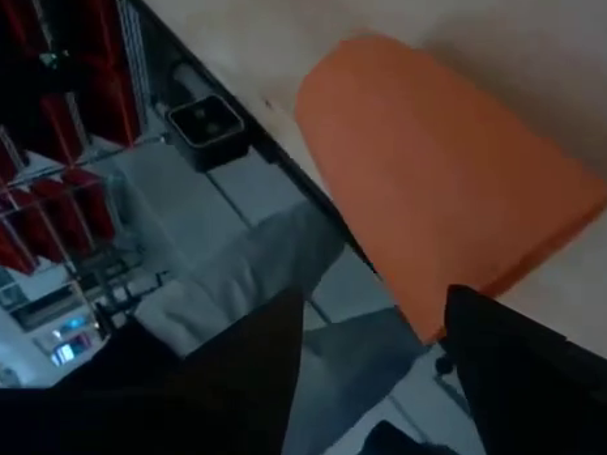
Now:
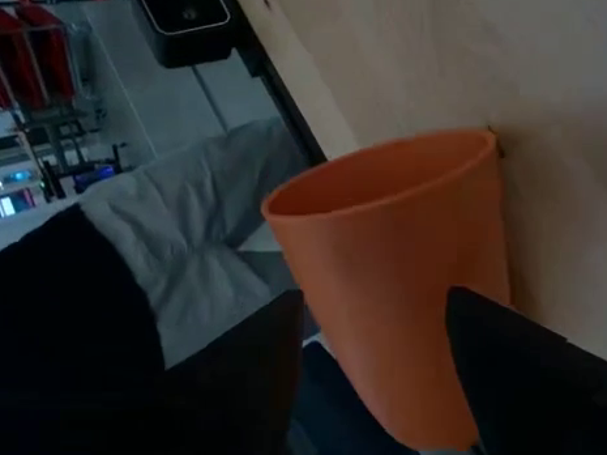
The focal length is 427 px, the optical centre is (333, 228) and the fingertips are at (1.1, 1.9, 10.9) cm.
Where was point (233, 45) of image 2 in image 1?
[249, 143]
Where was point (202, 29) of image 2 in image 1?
[224, 137]
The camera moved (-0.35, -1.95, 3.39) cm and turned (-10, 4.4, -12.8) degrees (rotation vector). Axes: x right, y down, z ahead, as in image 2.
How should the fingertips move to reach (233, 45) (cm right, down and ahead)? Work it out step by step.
In image 1: (249, 143)
Lens distortion: small
Without the rotation = (249, 143) rotated by (10, -4.4, 12.8) degrees = (240, 38)
Shift in x = 240 - 233 = 7 px, too small to triangulate
Depth by eye: about 25.4 cm
Right of the camera: about -6.1 cm
Down from the camera: about -11.0 cm
Offset = (right, down, depth) - fingertips = (-6.1, -11.0, 25.4) - (1.1, 1.9, 10.9) = (-7.2, -12.9, 14.5) cm
Would the fingertips close on that exact spot? no
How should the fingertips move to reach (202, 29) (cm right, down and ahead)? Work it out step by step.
In image 1: (224, 137)
Lens distortion: small, but the shift is too small to rely on once the turn is undone
Depth by eye: about 23.8 cm
Right of the camera = (x - centre x) * depth / focal length = (202 - 333) * 23.8 / 427 = -7.3 cm
Down from the camera = (y - centre y) * depth / focal length = (29 - 228) * 23.8 / 427 = -11.1 cm
Offset = (right, down, depth) - fingertips = (-7.3, -11.1, 23.8) - (1.1, 1.9, 10.9) = (-8.4, -13.0, 12.9) cm
Would the fingertips close on that exact spot? no
